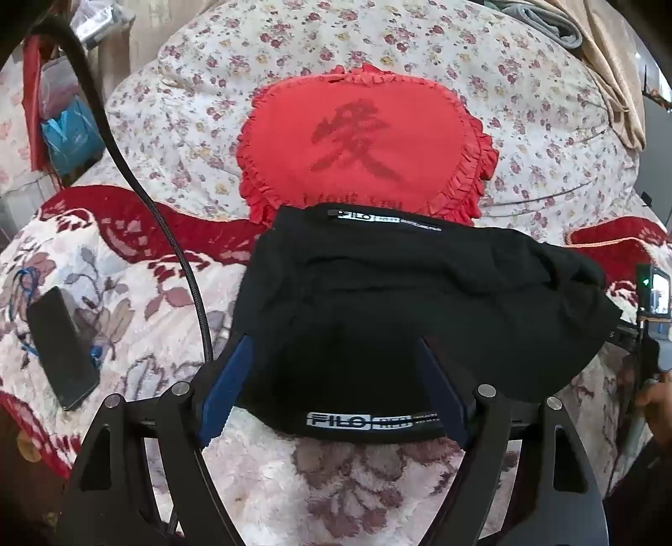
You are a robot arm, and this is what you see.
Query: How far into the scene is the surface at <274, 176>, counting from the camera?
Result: 33.8 centimetres
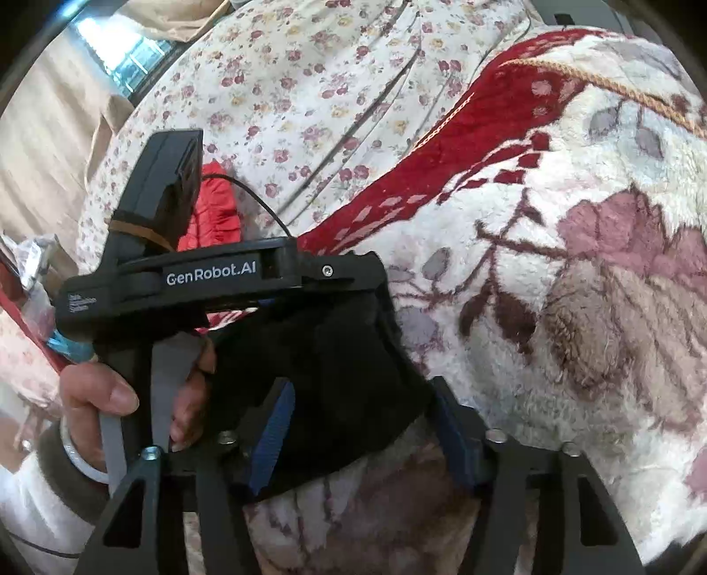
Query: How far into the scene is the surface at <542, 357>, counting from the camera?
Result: 9.0 centimetres
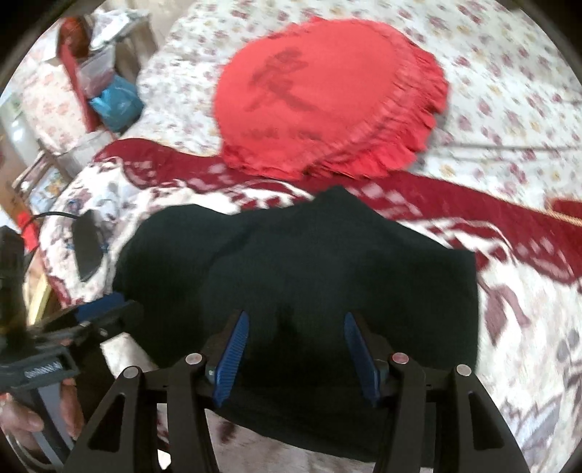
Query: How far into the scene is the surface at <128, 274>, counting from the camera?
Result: 20.8 centimetres
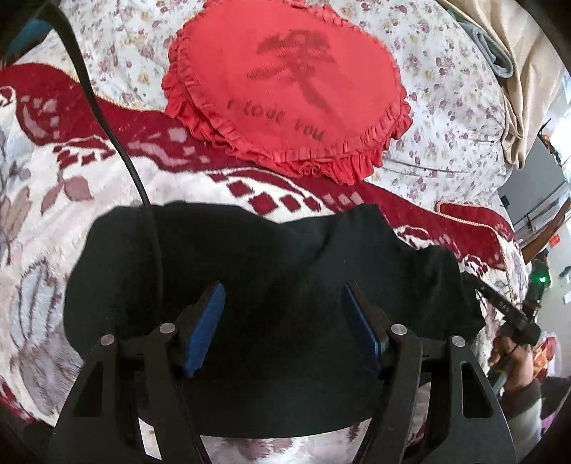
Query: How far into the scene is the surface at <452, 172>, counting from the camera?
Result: 47.1 centimetres
